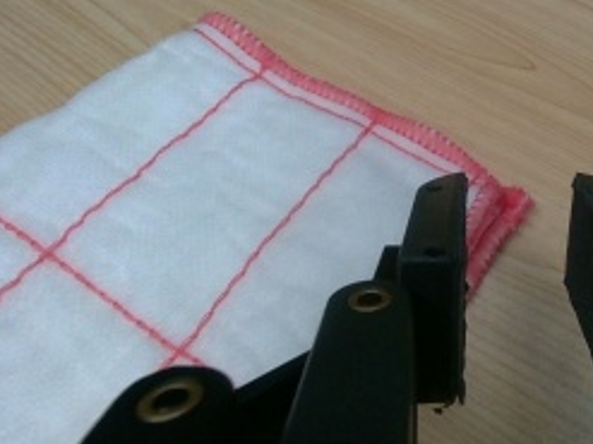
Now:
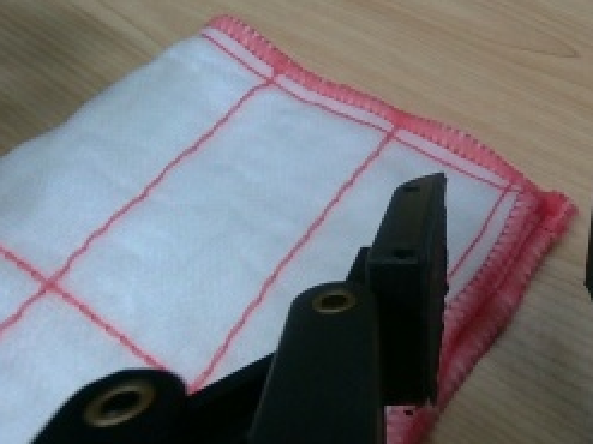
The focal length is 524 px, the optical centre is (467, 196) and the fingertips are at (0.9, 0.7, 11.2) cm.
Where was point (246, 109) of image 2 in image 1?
[234, 100]
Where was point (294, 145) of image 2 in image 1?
[278, 135]
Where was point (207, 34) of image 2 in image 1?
[200, 30]
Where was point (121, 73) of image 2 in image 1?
[105, 63]
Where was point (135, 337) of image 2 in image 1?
[127, 303]
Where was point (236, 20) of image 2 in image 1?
[227, 17]
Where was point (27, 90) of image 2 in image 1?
[10, 77]
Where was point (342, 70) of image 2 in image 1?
[317, 71]
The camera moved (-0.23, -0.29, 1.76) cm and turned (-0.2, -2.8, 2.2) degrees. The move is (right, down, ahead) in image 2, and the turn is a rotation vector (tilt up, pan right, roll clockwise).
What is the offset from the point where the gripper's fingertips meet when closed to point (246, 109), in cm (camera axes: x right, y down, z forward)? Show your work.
Match in image 1: (234, 100)
Lens distortion: small
With the camera's turn undone = (234, 100) rotated by (0.2, 2.8, -2.2) degrees = (260, 108)
Disparity in x = 260 - 246 = 14 px
Pixels from centre = 260 - 467 = -207 px
Depth = (focal length * move right - pixels from centre * move ahead) / disparity = (524 * (-0.23) - (-207) * 1.76) / 14 = (-120.52 - (-364.32)) / 14 = 243.8 / 14 = 17.4 cm
Right of the camera = (x - centre x) * depth / focal length = (246 - 467) * 17.4 / 524 = -7.3 cm
Down from the camera = (y - centre y) * depth / focal length = (109 - 196) * 17.4 / 524 = -2.9 cm
From the fingertips = (right, down, depth) - fingertips = (-7.3, -2.9, 17.4) - (0.9, 0.7, 11.2) = (-8.2, -3.6, 6.2) cm
Would the fingertips close on that exact spot? no
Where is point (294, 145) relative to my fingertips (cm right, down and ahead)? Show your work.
Match in image 1: (278, 135)
Lens distortion: small
With the camera's turn undone = (278, 135) rotated by (0.2, 2.8, -2.2) degrees = (304, 141)
Disparity in x = 304 - 294 = 10 px
Pixels from centre = 304 - 467 = -163 px
Depth = (focal length * move right - pixels from centre * move ahead) / disparity = (524 * (-0.23) - (-163) * 1.76) / 10 = (-120.52 - (-286.88)) / 10 = 166.36 / 10 = 16.6 cm
Right of the camera = (x - centre x) * depth / focal length = (294 - 467) * 16.6 / 524 = -5.5 cm
Down from the camera = (y - centre y) * depth / focal length = (145 - 196) * 16.6 / 524 = -1.6 cm
From the fingertips = (right, down, depth) - fingertips = (-5.5, -1.6, 16.6) - (0.9, 0.7, 11.2) = (-6.4, -2.3, 5.4) cm
Would the fingertips close on that exact spot? no
